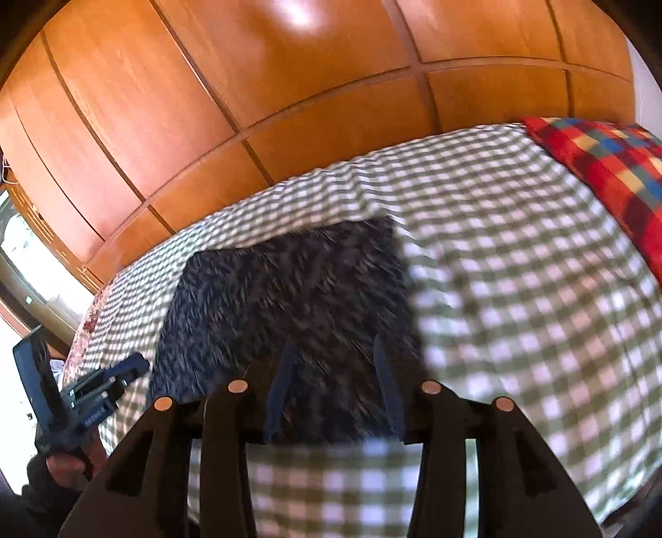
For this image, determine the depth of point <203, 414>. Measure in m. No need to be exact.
roughly 0.07 m

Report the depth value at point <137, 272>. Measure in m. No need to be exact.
roughly 0.65 m

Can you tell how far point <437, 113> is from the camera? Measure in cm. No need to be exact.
roughly 38 cm

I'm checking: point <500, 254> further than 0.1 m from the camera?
yes

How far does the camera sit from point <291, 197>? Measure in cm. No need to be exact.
roughly 44 cm

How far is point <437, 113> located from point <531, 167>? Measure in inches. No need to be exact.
roughly 9 in

